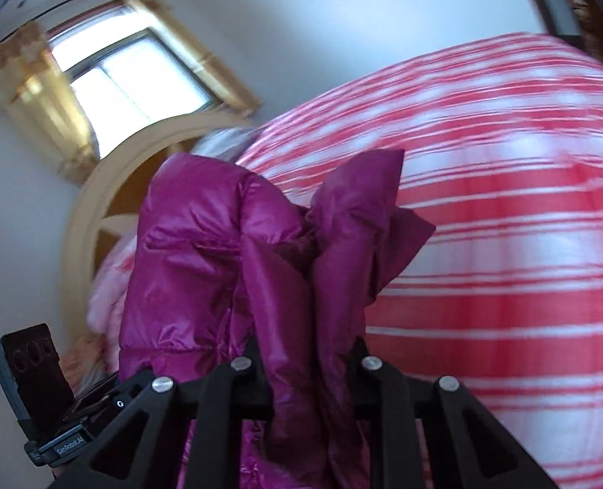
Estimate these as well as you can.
Looking at this photo, what's the depth of the point at (480,66)? Use a full sentence.
The camera's distance to the point at (480,66) comes out to 468 millimeters.
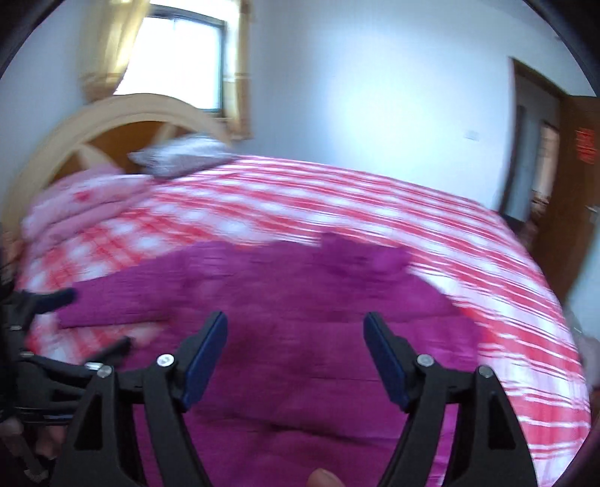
Looking at this photo, what's the depth of the point at (347,131)? Use a full sentence.
The camera's distance to the point at (347,131) comes out to 1893 millimeters.
